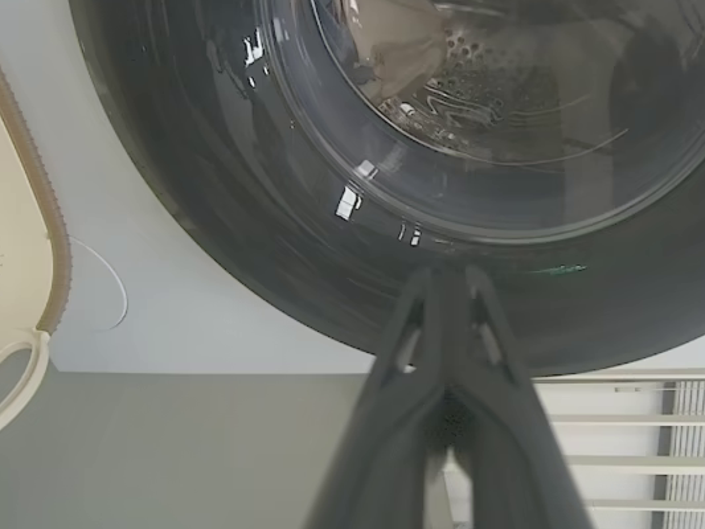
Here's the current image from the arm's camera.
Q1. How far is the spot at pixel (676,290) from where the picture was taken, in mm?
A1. 388 millimetres

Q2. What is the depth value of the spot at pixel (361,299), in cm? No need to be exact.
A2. 44 centimetres

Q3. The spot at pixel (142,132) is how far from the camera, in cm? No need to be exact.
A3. 39 centimetres

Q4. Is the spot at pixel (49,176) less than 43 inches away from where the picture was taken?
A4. yes

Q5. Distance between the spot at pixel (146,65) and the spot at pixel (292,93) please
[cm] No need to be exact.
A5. 9 centimetres

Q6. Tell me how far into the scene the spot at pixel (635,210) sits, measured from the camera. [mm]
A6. 380 millimetres

